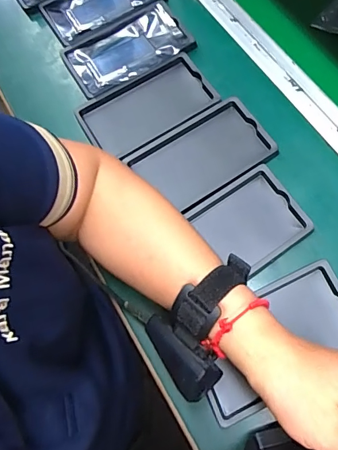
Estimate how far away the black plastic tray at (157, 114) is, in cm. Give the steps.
Edges: (90, 140), (201, 74)
Physical size: about 16.1 cm
Size in pixels = sqrt((201 - 90)^2 + (140 - 74)^2) = 129 px
Focal length: about 410 px
Distance = focal length * physical size / size in pixels = 410 * 16.1 / 129 = 51.2 cm
